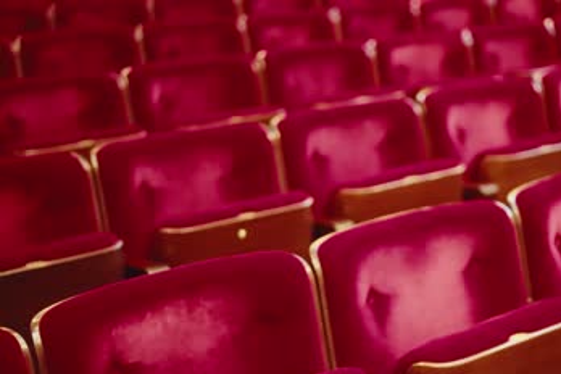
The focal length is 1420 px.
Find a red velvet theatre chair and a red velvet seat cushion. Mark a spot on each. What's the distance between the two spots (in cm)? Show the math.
Red velvet theatre chair: pixel (200, 195), depth ≈ 373.2 cm
Red velvet seat cushion: pixel (418, 281), depth ≈ 303.0 cm
Offset across the image ≈ 58.5 cm
Depth offset = 373.2 − 303.0 = 70.2 cm
Straight-line distance = √(offset across the image² + depth offset²) = √(58.5² + 70.2²) = 91.4 cm
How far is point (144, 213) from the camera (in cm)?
361.6
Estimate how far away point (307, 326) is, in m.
2.842
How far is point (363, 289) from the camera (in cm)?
293.2
